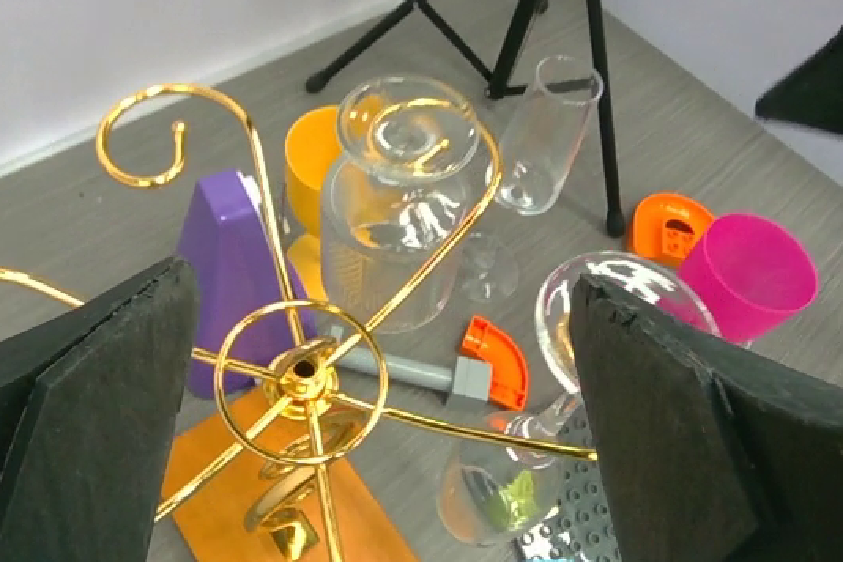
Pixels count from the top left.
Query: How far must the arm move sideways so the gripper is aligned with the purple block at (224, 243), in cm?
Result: left 10.2
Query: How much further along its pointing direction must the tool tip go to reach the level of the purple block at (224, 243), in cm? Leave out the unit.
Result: 16.4
